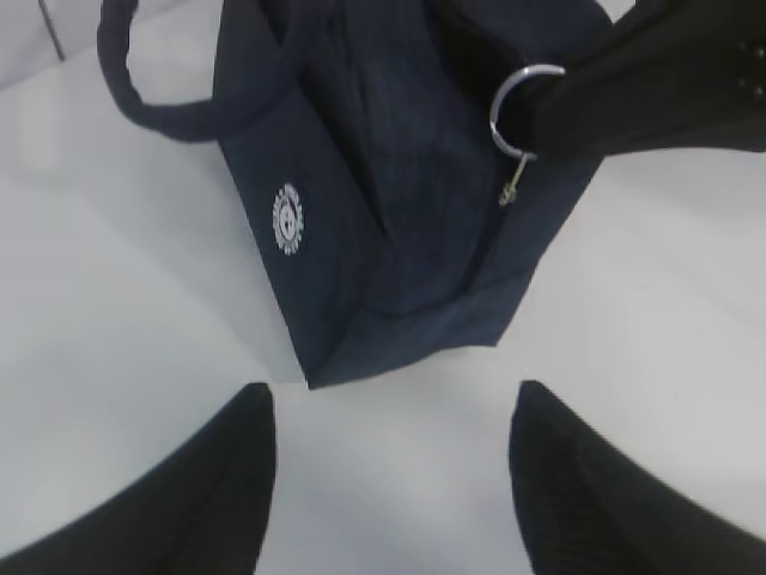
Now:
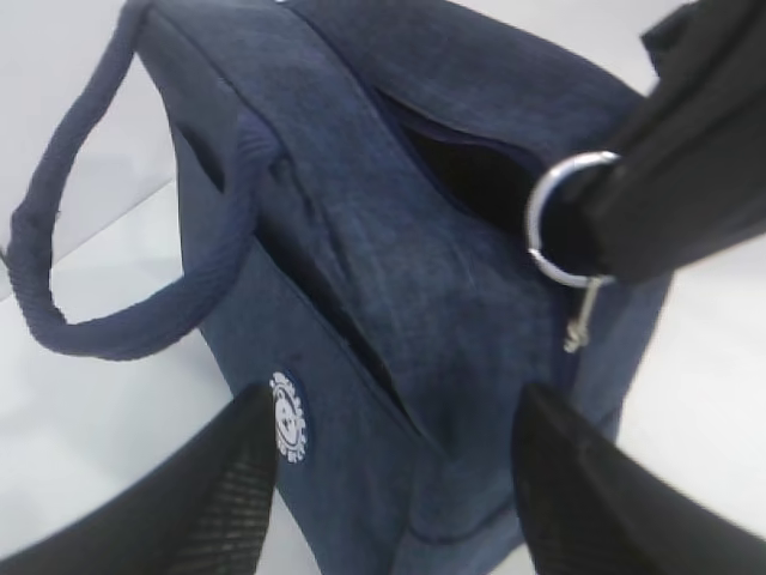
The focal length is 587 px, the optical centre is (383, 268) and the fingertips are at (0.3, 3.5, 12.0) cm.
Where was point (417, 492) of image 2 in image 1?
[375, 280]
